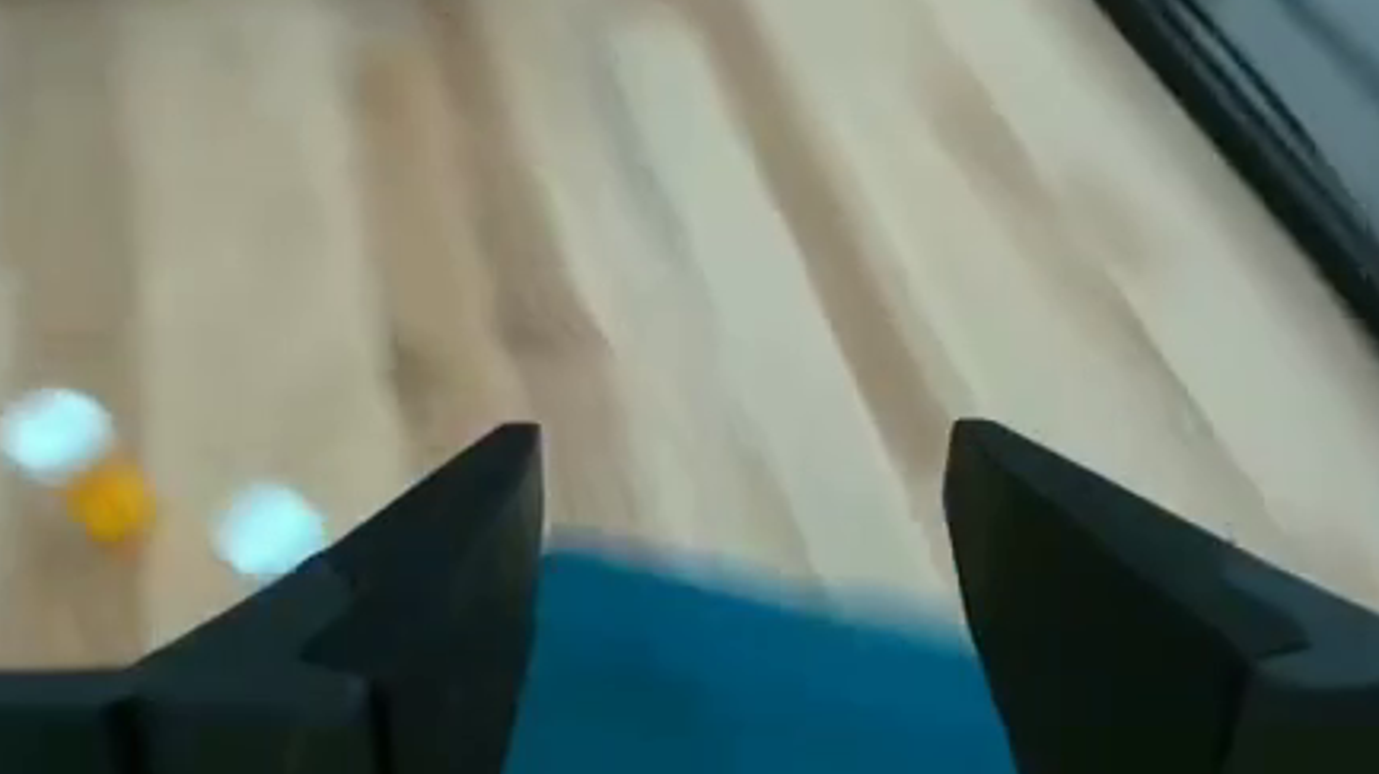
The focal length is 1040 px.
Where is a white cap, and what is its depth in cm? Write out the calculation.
Location: (52, 437)
Endpoints: (18, 470), (90, 398)
Size in the image = sqrt((90 - 18)^2 + (470 - 398)^2) = 102 px
Physical size: about 2.9 cm
Depth = focal length * physical size / size in the image = 1040 * 2.9 / 102 = 29.6 cm
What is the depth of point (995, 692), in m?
0.091
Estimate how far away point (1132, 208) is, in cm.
49.3
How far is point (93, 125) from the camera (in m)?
0.454
